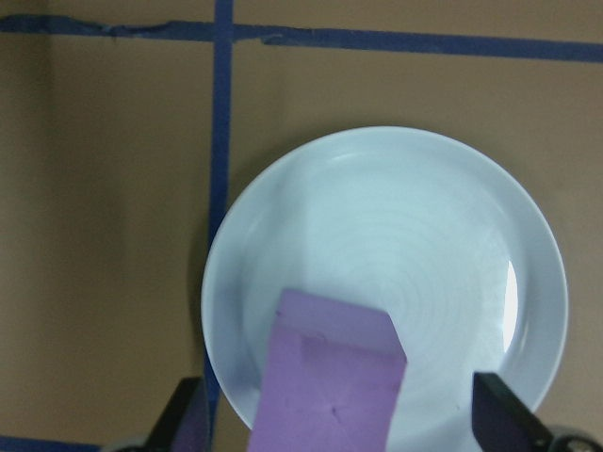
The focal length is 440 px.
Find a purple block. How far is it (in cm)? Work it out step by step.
Location: (330, 386)
Opposite edges: (264, 370), (396, 396)
Size in pixels = sqrt((396 - 264)^2 + (396 - 370)^2) = 135 px
Real size: about 5.6 cm
Distance from the camera = focal length * real size / size in pixels = 440 * 5.6 / 135 = 18.3 cm
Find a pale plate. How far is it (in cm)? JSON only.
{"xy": [443, 236], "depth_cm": 23.4}
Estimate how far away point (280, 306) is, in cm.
21.6
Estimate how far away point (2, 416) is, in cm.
25.7
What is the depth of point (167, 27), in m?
0.232
